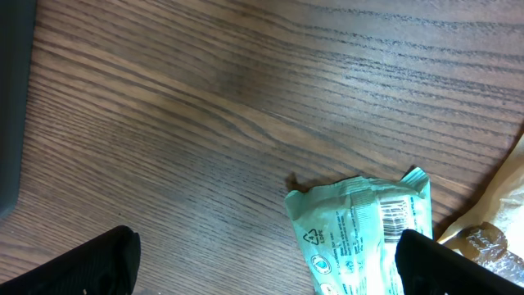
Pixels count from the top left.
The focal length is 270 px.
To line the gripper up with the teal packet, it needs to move 50 mm to the right.
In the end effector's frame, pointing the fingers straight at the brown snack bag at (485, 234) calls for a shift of 121 mm to the right and 33 mm down.
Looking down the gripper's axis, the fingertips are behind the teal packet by 44 mm.
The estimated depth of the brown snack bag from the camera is 142 mm.
